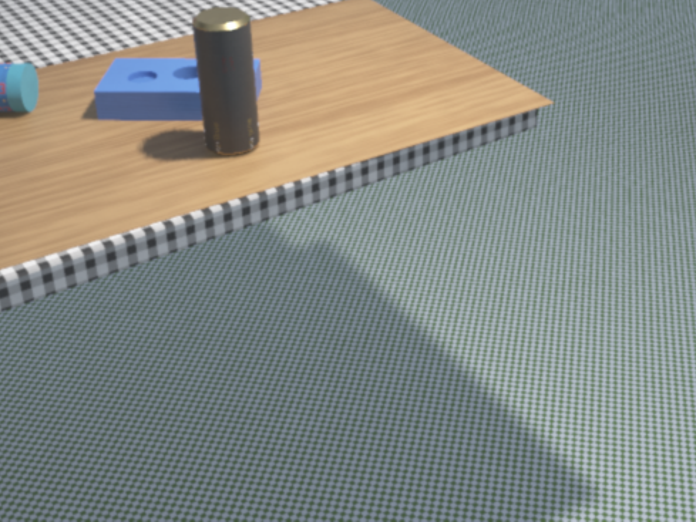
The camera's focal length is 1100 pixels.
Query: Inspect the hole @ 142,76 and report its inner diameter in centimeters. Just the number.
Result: 3.1
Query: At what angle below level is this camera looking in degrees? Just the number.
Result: 33
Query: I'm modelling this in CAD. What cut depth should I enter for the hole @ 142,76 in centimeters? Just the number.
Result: 0.7
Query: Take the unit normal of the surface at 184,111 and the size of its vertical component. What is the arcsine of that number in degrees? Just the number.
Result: 0
